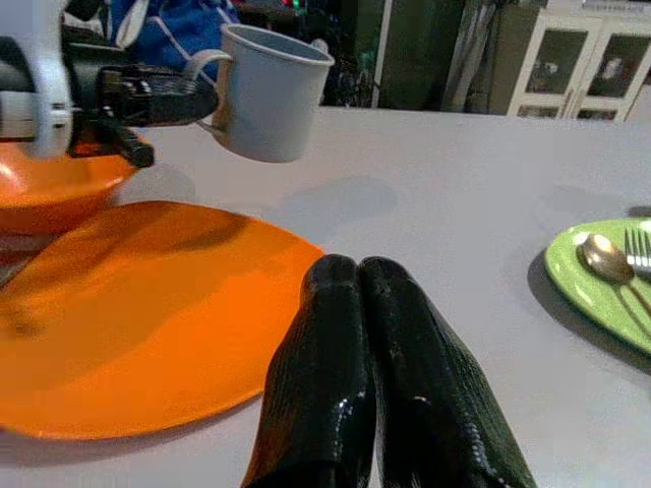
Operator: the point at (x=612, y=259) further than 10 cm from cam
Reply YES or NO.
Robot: YES
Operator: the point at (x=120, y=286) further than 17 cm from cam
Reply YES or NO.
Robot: YES
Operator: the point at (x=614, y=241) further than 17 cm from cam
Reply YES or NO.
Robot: YES
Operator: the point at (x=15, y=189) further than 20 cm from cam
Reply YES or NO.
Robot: YES
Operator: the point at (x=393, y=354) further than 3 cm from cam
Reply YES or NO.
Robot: YES
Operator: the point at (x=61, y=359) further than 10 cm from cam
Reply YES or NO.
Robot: YES
